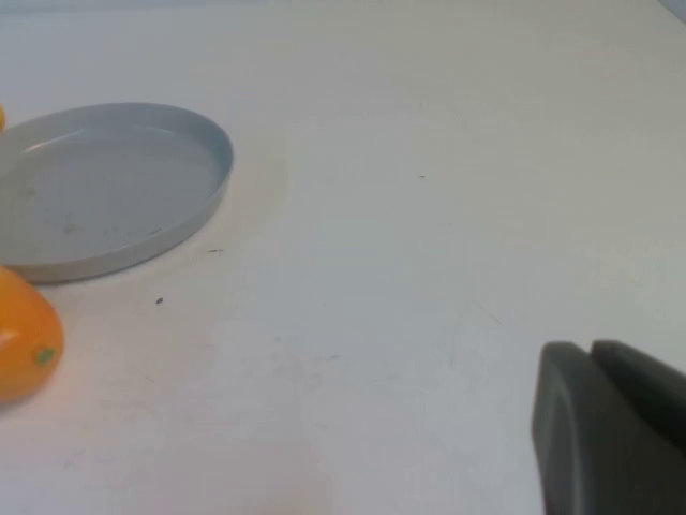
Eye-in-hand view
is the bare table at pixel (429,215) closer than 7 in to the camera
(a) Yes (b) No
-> b
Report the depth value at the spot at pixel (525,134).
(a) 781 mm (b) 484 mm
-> b
